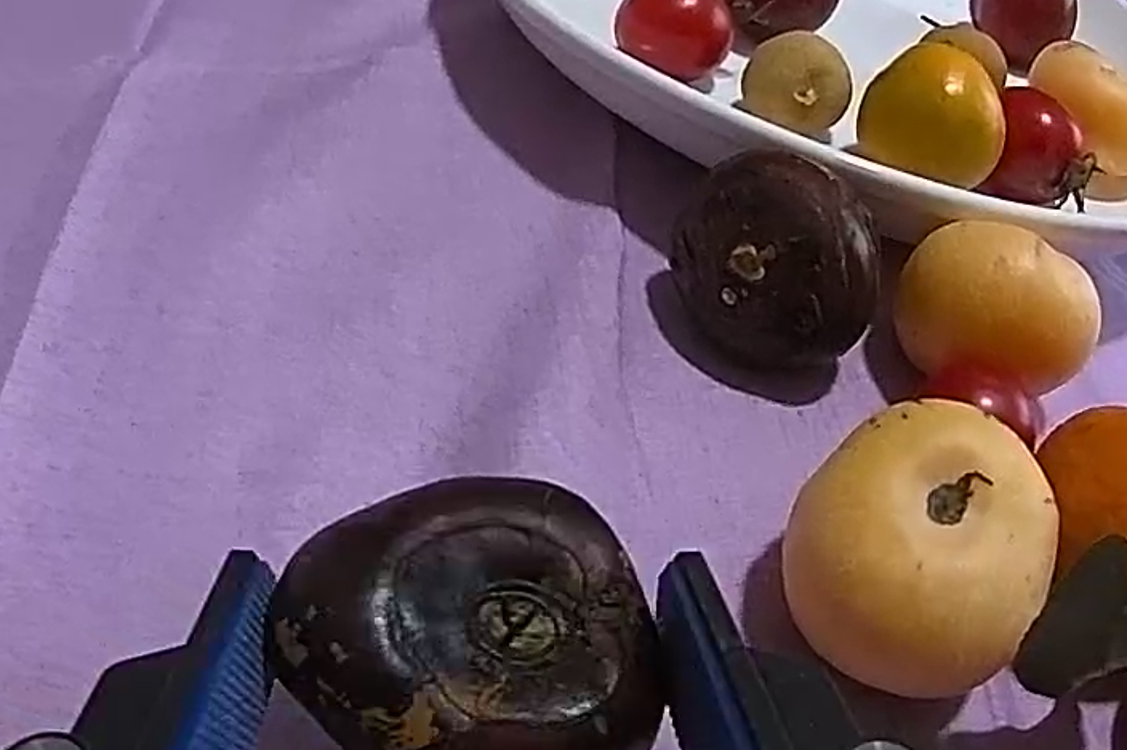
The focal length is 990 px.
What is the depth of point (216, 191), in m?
0.221
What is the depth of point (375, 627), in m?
0.104
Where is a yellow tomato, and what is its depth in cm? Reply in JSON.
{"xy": [930, 112], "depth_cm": 21.0}
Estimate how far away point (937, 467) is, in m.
0.134
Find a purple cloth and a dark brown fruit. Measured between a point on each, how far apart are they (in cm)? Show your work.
Purple cloth: at (15, 256), depth ~ 19.8 cm
Dark brown fruit: at (468, 638), depth ~ 10.4 cm
Gap across the image ~ 11.1 cm
Depth gap = 19.8 - 10.4 = 9.4 cm
Total distance = sqrt(gap across the image**2 + depth gap**2) = sqrt(11.1**2 + 9.4**2) = 14.5 cm
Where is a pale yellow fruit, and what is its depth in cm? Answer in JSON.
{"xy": [922, 538], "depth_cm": 12.8}
